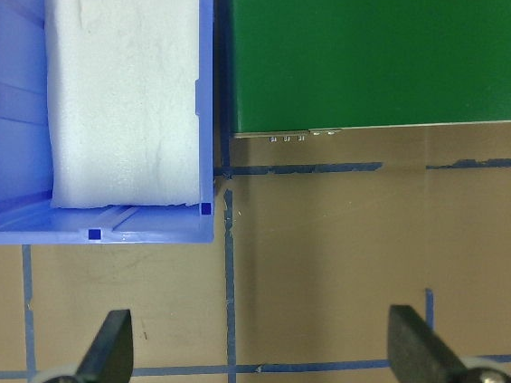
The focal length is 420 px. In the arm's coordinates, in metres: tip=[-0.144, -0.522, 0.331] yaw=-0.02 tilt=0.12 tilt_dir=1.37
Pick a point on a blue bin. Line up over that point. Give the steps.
Blue bin: pixel (15, 213)
Spot straight below the gripper: (231, 217)
Offset right in the picture: about -0.206 m
Offset up in the picture: about 0.020 m
Picture right, in the arm's axes = (cos(yaw), sin(yaw)) = (cos(-0.02), sin(-0.02)) = (1.000, -0.020)
Picture up, in the arm's axes = (-sin(yaw), cos(yaw)) = (0.020, 1.000)
Move = offset right * picture right + offset up * picture up = -0.206 * (1.000, -0.020) + 0.020 * (0.020, 1.000) = (-0.206, 0.024) m
Goal = tip + move = (-0.144, -0.522) + (-0.206, 0.024) = (-0.350, -0.498) m
Length of the move = sqrt((-0.206)^2 + 0.024^2) = 0.207 m
Lined up to begin with (within 0.02 m)? 0.207 >= 0.02, so no
